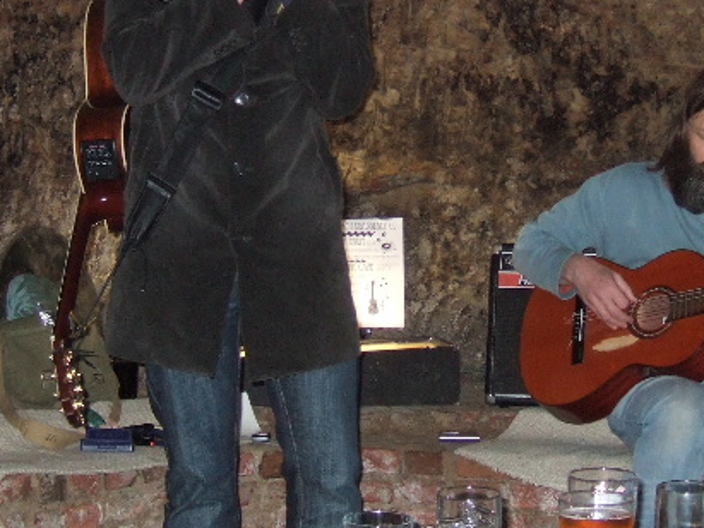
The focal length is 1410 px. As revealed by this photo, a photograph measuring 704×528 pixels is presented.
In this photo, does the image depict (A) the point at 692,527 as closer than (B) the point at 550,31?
Yes

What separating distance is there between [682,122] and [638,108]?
1.72m

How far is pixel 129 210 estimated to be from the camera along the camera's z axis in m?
2.33

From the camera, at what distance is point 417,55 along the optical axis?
17.1 ft

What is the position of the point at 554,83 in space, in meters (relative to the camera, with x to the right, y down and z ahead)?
(0.75, -0.67, 5.15)

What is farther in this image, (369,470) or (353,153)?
(353,153)

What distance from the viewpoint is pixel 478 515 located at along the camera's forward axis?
1.72m

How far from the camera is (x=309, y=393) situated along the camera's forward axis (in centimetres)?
236

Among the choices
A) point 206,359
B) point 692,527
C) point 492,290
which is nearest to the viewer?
point 692,527

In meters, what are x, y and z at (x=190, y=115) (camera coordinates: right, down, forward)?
(-0.26, -0.24, 2.31)

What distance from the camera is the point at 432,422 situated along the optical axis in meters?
4.38

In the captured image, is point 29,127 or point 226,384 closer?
point 226,384

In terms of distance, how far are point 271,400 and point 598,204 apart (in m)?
1.30

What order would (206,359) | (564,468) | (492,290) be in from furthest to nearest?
(492,290)
(564,468)
(206,359)

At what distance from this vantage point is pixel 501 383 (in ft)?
14.6

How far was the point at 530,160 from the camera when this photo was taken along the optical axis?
5.19 m

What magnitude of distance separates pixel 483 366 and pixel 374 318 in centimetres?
46

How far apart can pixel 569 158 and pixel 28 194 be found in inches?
76.4

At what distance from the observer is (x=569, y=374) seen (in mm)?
3437

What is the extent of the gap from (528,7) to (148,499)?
2339mm

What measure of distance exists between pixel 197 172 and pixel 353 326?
366mm

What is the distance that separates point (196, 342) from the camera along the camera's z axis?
2.33m

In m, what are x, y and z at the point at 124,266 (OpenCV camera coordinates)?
(-0.37, 0.00, 2.33)
